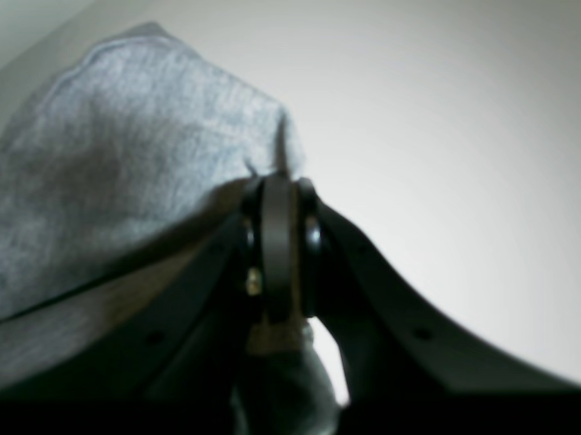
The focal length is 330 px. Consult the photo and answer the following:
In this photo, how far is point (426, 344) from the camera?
56 millimetres

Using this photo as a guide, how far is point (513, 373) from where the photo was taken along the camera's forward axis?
50mm

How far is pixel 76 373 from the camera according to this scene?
5.1 cm

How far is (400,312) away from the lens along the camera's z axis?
0.064m

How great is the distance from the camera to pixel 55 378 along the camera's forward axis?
0.050 meters

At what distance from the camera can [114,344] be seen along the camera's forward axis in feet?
0.187
